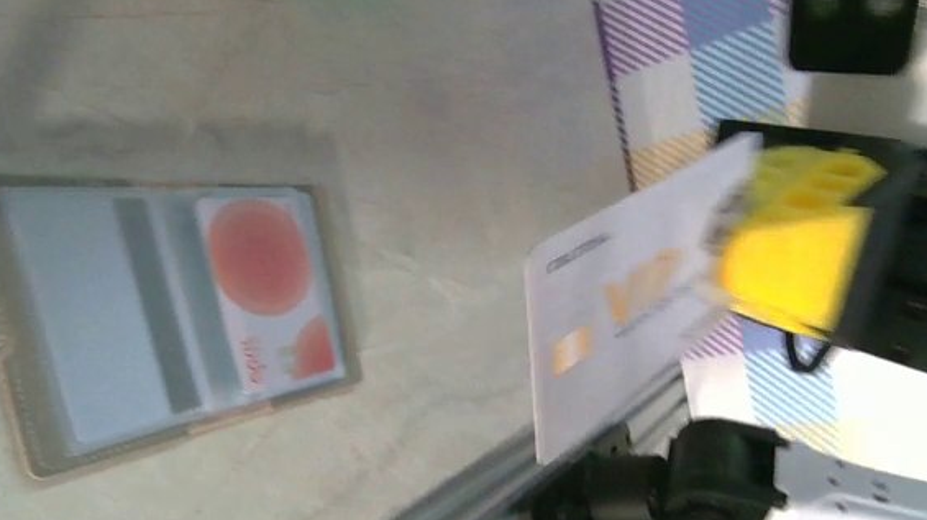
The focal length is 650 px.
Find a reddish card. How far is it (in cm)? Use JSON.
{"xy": [268, 279], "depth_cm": 29.4}
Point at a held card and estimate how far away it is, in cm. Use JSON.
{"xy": [621, 312], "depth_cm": 14.4}
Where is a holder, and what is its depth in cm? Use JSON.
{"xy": [79, 328], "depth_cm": 22.8}
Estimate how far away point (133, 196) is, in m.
0.251
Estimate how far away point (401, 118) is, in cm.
40.1
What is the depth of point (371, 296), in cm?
36.3
